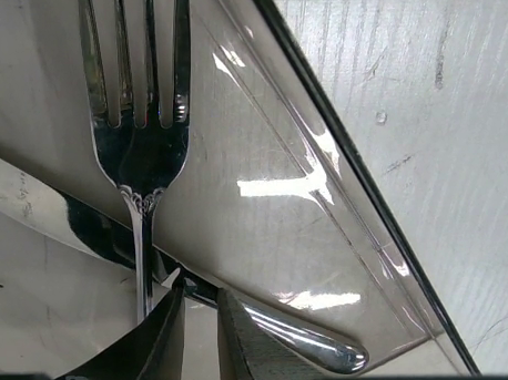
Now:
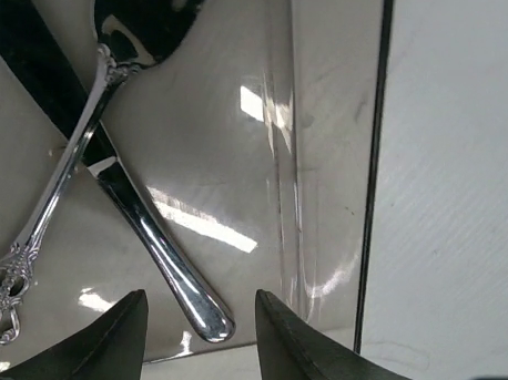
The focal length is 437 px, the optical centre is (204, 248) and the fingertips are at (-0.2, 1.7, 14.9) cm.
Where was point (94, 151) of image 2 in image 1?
[160, 268]
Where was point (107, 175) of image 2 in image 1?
[179, 283]
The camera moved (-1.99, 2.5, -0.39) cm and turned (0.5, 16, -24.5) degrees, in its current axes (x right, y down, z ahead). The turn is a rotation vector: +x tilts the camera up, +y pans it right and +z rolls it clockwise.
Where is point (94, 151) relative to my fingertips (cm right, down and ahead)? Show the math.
Same point in image 1: (160, 268)
Lens distortion: small
With the camera's turn undone = (160, 268) rotated by (-0.5, -16, 24.5) degrees = (28, 225)
Disparity in y = 225 - 151 = 74 px
Pixels from centre = 225 - 248 = -23 px
Depth = (focal length * move down - pixels from centre * move ahead) / disparity = (437 * 2.5 - (-23) * (-0.39)) / 74 = (1092.5 - 8.97) / 74 = 1083.53 / 74 = 14.6 cm
Right of the camera = (x - centre x) * depth / focal length = (94 - 204) * 14.6 / 437 = -3.7 cm
Down from the camera = (y - centre y) * depth / focal length = (151 - 248) * 14.6 / 437 = -3.2 cm
Offset = (right, down, depth) - fingertips = (-3.7, -3.2, 14.6) - (-0.2, 1.7, 14.9) = (-3.5, -4.9, -0.3) cm
Between the fingers? no
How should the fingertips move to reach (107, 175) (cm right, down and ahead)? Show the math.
Same point in image 1: (179, 283)
Lens distortion: small
With the camera's turn undone = (179, 283) rotated by (-0.5, -16, 24.5) degrees = (41, 248)
Disparity in y = 248 - 175 = 73 px
Pixels from centre = 248 - 248 = 0 px
Depth = (focal length * move down - pixels from centre * move ahead) / disparity = (437 * 2.5 - 0 * (-0.39)) / 73 = (1092.5 - 0) / 73 = 1092.5 / 73 = 15.0 cm
Right of the camera = (x - centre x) * depth / focal length = (107 - 204) * 15.0 / 437 = -3.3 cm
Down from the camera = (y - centre y) * depth / focal length = (175 - 248) * 15.0 / 437 = -2.5 cm
Offset = (right, down, depth) - fingertips = (-3.3, -2.5, 15.0) - (-0.2, 1.7, 14.9) = (-3.1, -4.2, 0.1) cm
Between the fingers? no
